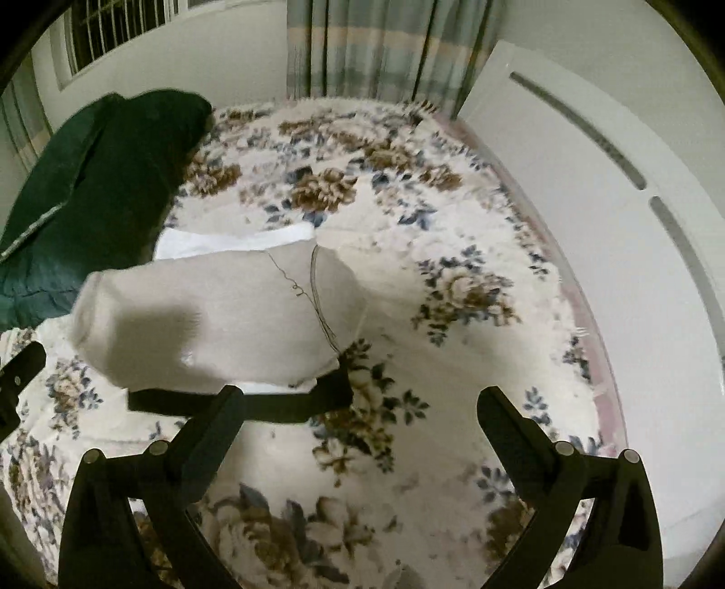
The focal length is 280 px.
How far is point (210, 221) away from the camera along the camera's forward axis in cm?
52.9

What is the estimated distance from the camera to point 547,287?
533mm

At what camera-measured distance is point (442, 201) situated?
0.621m

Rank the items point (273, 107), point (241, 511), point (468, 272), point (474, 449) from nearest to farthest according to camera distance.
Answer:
point (241, 511), point (474, 449), point (468, 272), point (273, 107)

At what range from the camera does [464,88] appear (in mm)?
945

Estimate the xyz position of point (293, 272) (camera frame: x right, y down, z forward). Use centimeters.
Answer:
(-6.9, -3.5, 27.6)

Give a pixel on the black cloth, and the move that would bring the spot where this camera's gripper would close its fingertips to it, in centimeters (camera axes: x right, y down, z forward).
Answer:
[254,406], offset (-12.6, 7.9, 16.4)

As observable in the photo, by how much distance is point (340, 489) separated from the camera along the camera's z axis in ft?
1.116

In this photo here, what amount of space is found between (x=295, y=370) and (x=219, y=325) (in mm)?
88

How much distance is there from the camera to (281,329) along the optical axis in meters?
0.256

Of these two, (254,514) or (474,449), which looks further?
(474,449)

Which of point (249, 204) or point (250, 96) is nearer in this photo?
point (249, 204)

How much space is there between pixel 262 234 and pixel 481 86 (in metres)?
1.202

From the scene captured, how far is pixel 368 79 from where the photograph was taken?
939 millimetres

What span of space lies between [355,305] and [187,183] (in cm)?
64.0

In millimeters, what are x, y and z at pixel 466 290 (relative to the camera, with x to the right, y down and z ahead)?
(200, -32, 506)

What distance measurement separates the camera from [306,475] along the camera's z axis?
0.345 metres

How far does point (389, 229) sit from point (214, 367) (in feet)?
1.437
